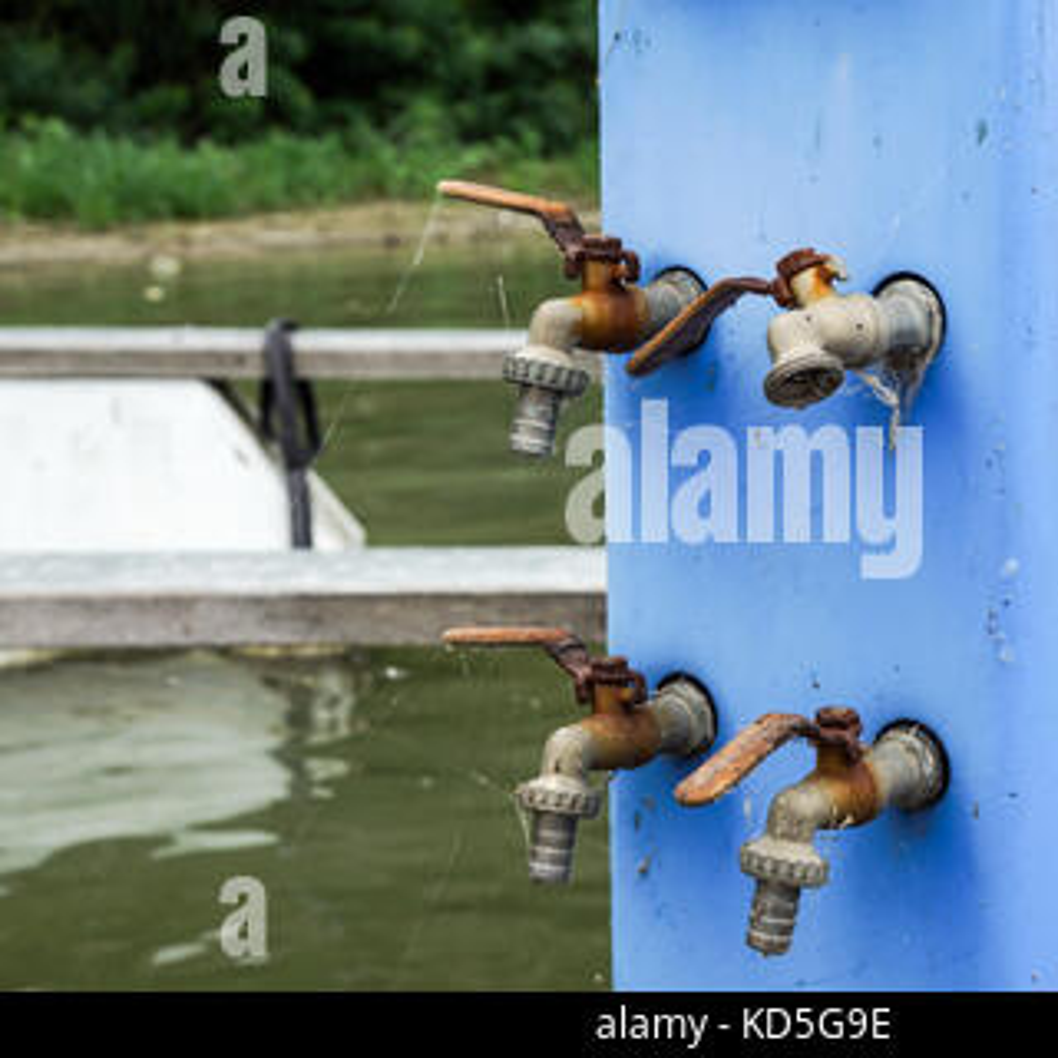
The faucet spout at pixel (576, 315) is how far from the camera? Roughly is fine.
1.4 meters
How far off is the surface at (623, 477) from whoever took this picture? Roughly is fine.
1.4 meters
Where along the depth axis is the surface at (669, 580), counting from the camera? Roughly is fine.
1.4 meters
How far does the camera sit from the rusty faucet handle at pixel (725, 302)? Roughly is fine.
1.3 meters
camera to the surface at (854, 28) distance pls
Roughly is fine.
1.3 meters
How far are the surface at (623, 477) and the faucet spout at pixel (576, 315) from each other? Roughly is fine.
0.1 meters
